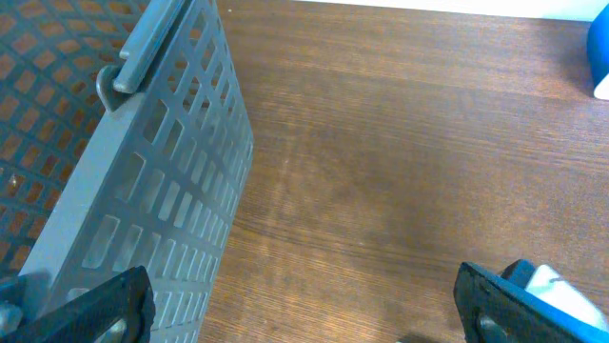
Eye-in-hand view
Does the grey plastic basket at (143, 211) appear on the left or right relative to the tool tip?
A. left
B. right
A
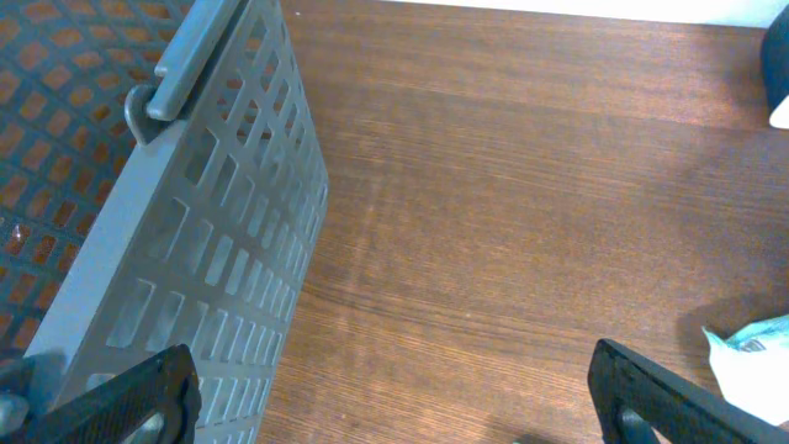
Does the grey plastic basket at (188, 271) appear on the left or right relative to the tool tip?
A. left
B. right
A
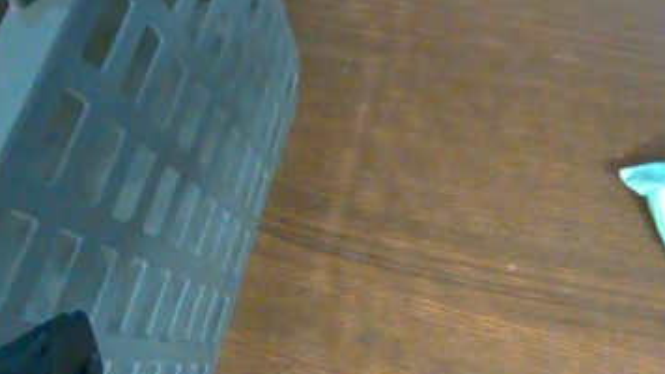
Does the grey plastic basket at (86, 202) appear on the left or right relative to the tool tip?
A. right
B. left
B
